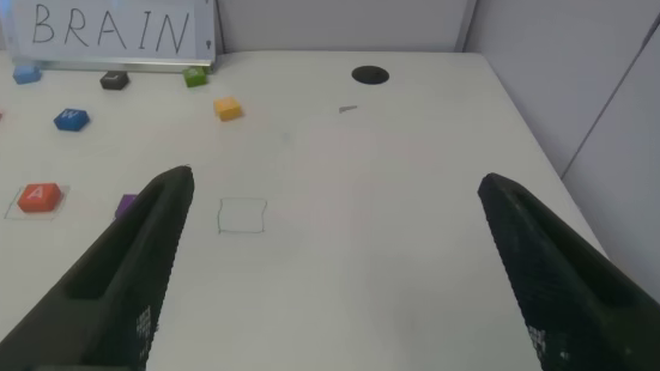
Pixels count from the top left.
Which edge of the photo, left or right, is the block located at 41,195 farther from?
right

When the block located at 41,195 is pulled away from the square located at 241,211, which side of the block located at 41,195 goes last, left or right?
right

